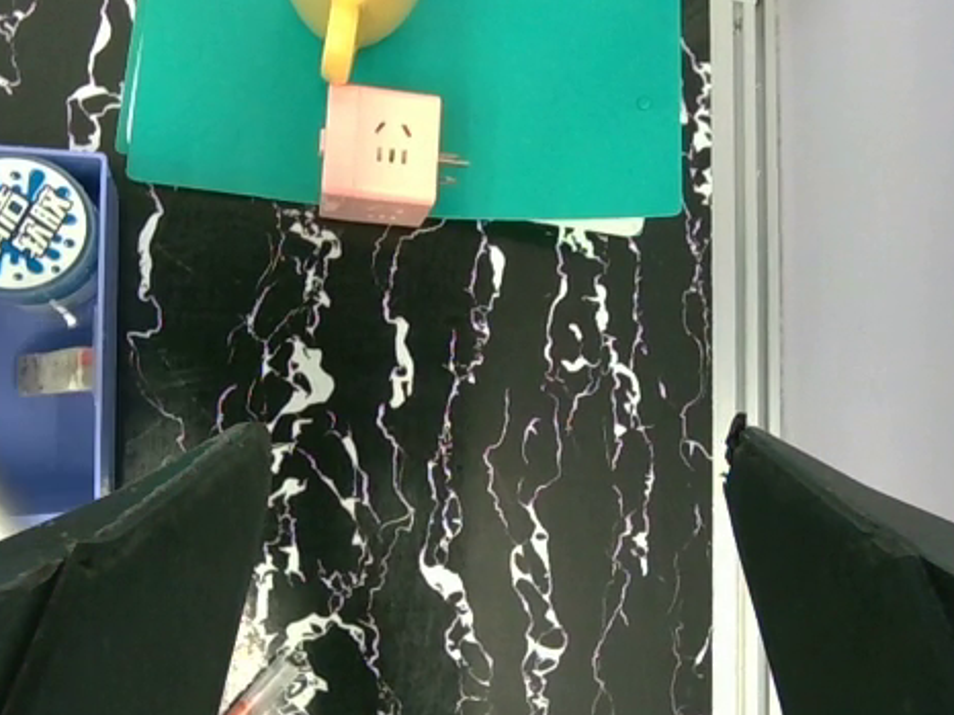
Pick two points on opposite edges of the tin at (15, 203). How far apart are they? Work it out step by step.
Actual size ≈ 6.2 cm
Endpoints: (7, 294), (20, 155)
Size in the image = √((20 - 7)² + (294 - 155)²) = 140 px
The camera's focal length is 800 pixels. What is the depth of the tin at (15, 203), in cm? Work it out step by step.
Distance from the camera = focal length · actual size / size in the image = 800 · 6.2 / 140 = 35.4 cm
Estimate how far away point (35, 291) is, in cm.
35.3
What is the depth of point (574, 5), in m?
0.498
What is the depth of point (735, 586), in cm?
52.1
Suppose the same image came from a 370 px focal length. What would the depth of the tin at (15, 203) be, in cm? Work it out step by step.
Distance from the camera = focal length · actual size / size in the image = 370 · 6.2 / 140 = 16.4 cm
